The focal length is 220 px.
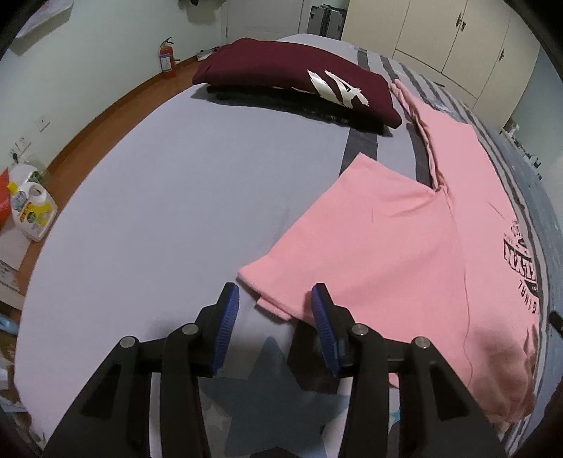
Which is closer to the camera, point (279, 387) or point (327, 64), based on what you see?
point (279, 387)

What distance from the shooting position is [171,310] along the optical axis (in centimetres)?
13.3

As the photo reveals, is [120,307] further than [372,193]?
No

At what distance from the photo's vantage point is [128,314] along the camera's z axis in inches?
4.86

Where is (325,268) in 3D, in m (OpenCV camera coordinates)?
(0.035, 0.027, 0.150)

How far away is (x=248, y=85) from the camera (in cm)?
24.2

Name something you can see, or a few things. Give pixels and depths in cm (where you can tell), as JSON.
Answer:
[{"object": "detergent bottle", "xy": [32, 208]}, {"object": "fire extinguisher", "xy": [167, 58]}, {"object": "folded maroon garment", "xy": [299, 85], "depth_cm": 23.2}, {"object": "pink T-shirt", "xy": [405, 247], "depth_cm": 16.0}]

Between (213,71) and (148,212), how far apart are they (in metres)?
0.21

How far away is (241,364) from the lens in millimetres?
133

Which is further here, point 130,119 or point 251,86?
point 130,119

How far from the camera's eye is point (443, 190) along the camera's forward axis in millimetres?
204

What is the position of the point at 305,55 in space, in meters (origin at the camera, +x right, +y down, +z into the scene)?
(0.046, -0.283, 0.255)

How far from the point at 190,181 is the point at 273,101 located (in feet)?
0.57

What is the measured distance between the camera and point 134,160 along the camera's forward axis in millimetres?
193

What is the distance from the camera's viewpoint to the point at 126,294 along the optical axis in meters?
0.13

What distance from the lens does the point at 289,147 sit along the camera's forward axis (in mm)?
216

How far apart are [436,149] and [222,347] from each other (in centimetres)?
37.6

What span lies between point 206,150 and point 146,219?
9.4 cm
